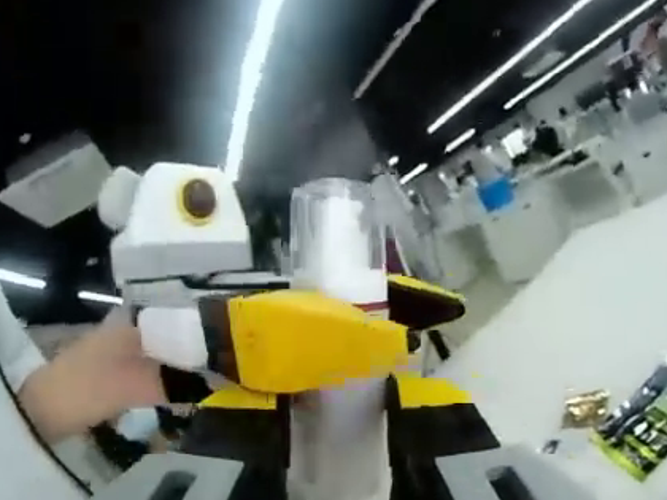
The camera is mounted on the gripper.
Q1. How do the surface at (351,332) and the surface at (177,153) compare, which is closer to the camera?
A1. surface at (351,332)

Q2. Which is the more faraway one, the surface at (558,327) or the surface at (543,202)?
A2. surface at (543,202)

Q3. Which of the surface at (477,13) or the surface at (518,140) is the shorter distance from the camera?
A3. surface at (477,13)

